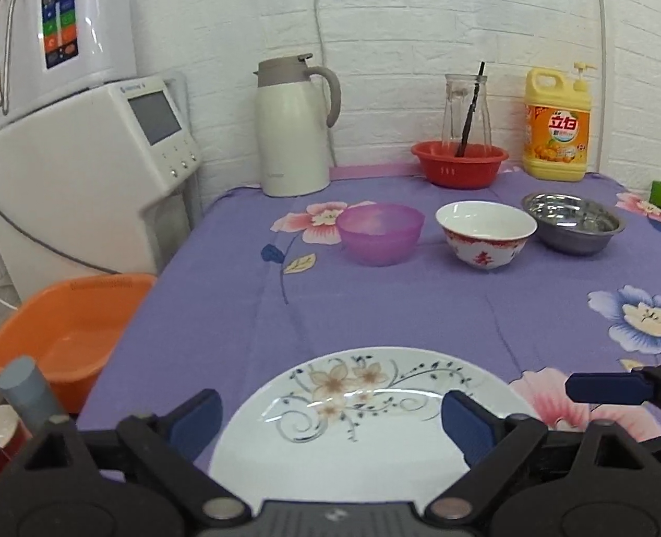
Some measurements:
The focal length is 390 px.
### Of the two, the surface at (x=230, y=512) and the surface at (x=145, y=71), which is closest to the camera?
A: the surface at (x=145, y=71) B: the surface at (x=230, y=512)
B

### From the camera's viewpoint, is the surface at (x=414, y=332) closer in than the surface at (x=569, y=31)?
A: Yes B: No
A

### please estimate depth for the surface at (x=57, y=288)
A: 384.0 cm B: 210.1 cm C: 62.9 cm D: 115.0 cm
C

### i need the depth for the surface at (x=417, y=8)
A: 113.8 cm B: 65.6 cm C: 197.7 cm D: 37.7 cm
B

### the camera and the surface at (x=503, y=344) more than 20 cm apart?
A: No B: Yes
B

